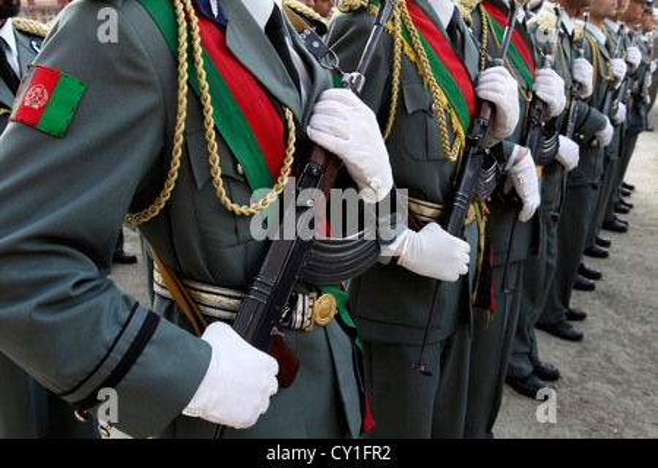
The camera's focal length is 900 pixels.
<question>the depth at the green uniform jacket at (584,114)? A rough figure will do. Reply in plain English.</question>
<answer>Relative to the camera, the green uniform jacket at (584,114) sits at a depth of 281 centimeters.</answer>
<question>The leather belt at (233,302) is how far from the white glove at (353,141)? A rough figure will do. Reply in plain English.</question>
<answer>The vector from the white glove at (353,141) to the leather belt at (233,302) has a length of 30 centimeters.</answer>
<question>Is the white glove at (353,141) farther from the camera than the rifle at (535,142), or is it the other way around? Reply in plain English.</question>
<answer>Out of the white glove at (353,141) and the rifle at (535,142), the one further from the camera is the rifle.</answer>
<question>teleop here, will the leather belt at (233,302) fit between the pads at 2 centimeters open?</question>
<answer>no</answer>
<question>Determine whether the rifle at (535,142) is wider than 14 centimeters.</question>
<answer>no</answer>
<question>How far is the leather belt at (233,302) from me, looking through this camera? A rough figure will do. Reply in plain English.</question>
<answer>The distance between the lens and the leather belt at (233,302) is 128 centimeters.</answer>
